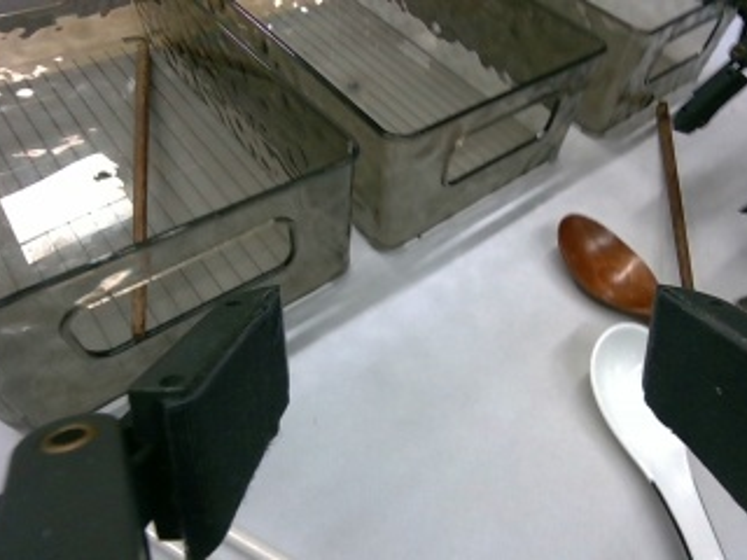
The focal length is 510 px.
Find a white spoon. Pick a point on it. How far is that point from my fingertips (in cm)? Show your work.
Where the fingertips would meet: at (470, 314), depth ≈ 11.4 cm
White spoon: at (654, 449), depth ≈ 21.1 cm
Ahead = object depth - fingertip depth = 21.1 - 11.4 = 9.7 cm
Right of the fingertips ≈ 8.6 cm
Down from the fingertips ≈ 6.3 cm
Total distance = √(ahead² + right² + down²) = √(9.7² + 8.6² + 6.3²) = 14.4 cm
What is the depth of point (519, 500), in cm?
20.3
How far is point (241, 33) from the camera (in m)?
0.250
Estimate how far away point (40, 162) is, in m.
0.273
